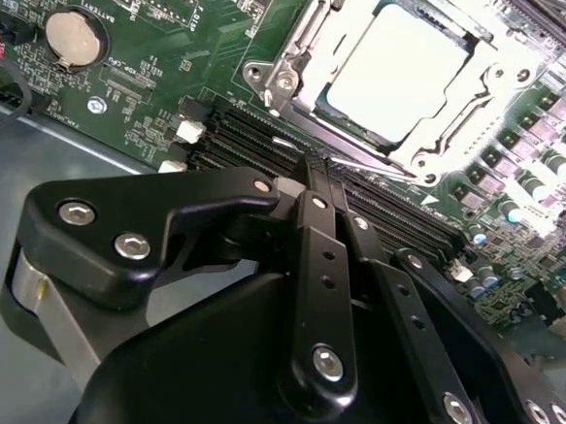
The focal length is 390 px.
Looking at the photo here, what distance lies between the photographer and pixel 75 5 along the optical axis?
0.143 m

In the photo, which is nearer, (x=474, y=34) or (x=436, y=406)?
(x=436, y=406)

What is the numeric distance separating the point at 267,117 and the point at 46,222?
11.2 centimetres

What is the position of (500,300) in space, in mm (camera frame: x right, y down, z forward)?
(128, 52, 225)

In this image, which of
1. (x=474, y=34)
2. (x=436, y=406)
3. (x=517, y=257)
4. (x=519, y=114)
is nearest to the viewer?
(x=436, y=406)

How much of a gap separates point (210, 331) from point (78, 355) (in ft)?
0.075

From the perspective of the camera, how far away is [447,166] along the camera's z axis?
17.6cm

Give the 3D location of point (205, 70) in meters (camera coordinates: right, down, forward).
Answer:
(-0.032, -0.058, 0.155)

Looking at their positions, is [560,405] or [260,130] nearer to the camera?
[560,405]

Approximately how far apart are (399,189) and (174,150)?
10.5cm

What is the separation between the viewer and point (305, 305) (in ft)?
0.241

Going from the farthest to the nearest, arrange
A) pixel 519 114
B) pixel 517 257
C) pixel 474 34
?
pixel 517 257
pixel 519 114
pixel 474 34

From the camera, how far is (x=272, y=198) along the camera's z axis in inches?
4.36

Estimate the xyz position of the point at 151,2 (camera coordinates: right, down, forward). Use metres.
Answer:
(-0.049, -0.079, 0.142)

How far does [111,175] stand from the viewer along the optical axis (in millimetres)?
167

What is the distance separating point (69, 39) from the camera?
0.473 feet

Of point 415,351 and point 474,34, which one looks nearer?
point 415,351

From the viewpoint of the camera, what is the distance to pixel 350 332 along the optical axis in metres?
0.072

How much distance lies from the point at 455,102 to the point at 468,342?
10.0 cm

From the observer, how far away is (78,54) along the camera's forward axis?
0.147 m

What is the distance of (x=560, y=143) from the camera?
16.9cm

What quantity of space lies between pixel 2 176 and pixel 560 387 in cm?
25.1
